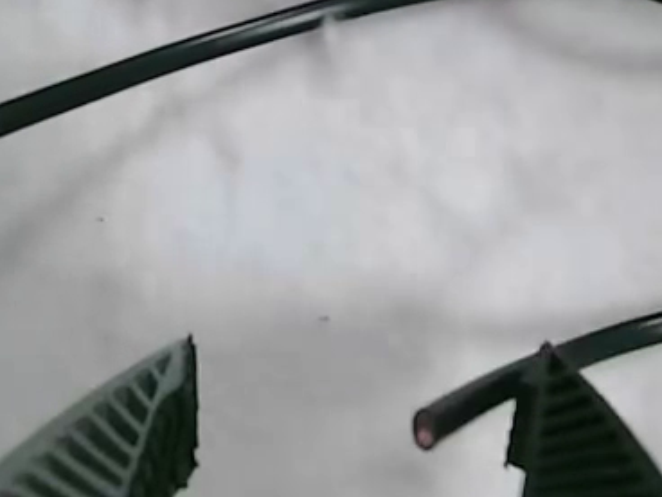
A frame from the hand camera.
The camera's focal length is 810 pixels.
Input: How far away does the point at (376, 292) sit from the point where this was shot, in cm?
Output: Estimated at 15.1 cm.
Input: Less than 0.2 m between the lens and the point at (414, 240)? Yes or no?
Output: yes
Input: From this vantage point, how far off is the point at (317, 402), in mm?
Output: 152 mm, roughly.
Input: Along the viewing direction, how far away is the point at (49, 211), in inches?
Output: 6.4 in from the camera.
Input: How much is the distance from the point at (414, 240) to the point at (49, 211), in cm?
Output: Around 7.5 cm.
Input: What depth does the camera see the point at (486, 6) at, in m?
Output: Depth: 0.150 m.
